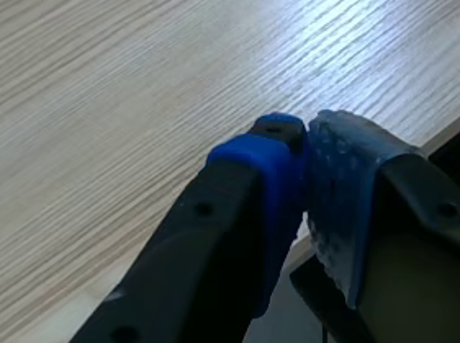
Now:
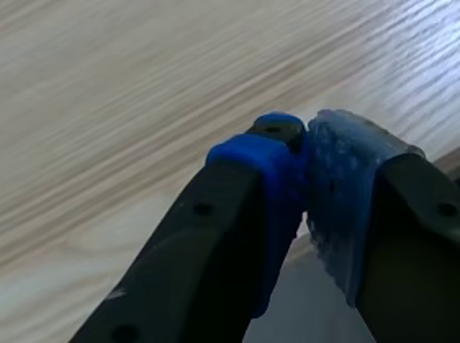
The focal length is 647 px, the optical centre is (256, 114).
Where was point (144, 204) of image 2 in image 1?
[72, 305]
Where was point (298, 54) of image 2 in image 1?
[188, 163]
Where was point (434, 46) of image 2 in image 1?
hidden
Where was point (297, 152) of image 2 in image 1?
on the gripper
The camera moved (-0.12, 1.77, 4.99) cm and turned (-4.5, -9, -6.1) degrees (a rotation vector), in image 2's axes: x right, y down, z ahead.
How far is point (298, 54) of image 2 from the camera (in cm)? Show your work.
In image 1: (188, 163)
Lens distortion: small
Without the rotation = (188, 163) rotated by (4.5, 9, 6.1) degrees = (288, 110)
Parallax in y = 110 - 54 = 56 px
Pixels from centre = 110 - 114 = -4 px
Depth = (focal length * move down - pixels from centre * move ahead) / parallax = (647 * 1.77 - (-4) * 4.99) / 56 = (1145.19 - (-19.96)) / 56 = 1165.15 / 56 = 20.8 cm
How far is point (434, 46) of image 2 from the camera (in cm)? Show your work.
In image 1: hidden, so can't triangulate
Depth by eye ≈ 20.0 cm
